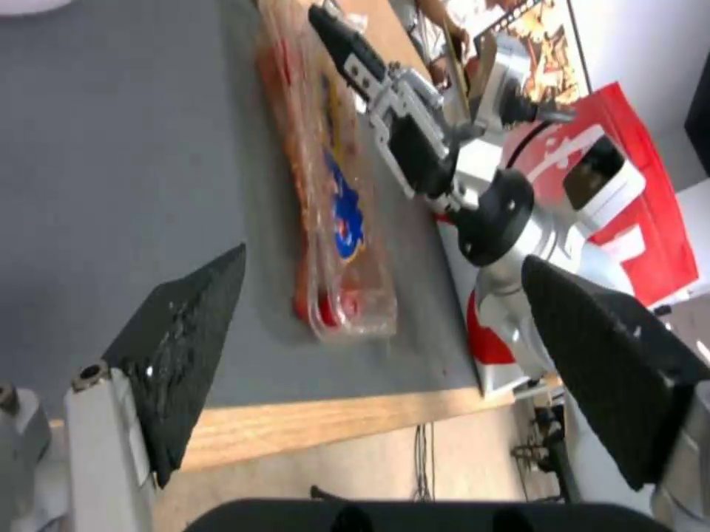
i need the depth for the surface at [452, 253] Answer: 22.8 inches.
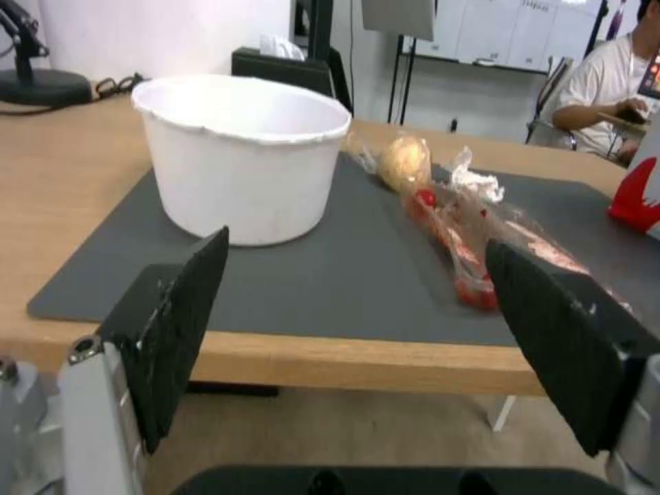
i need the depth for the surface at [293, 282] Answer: 12.6 inches.
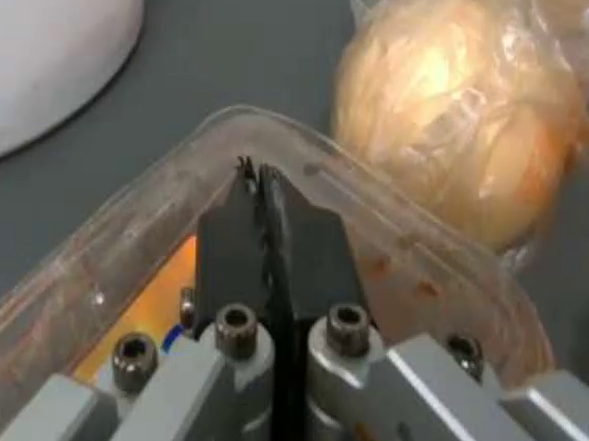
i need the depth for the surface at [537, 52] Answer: 6.1 inches.
